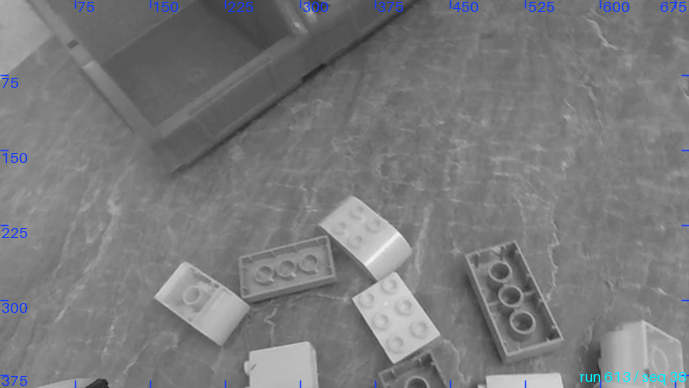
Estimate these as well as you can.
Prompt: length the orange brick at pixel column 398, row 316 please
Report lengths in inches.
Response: 1.9

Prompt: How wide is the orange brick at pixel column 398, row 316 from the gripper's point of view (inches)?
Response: 1.2

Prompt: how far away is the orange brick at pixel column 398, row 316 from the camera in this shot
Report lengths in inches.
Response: 11.1

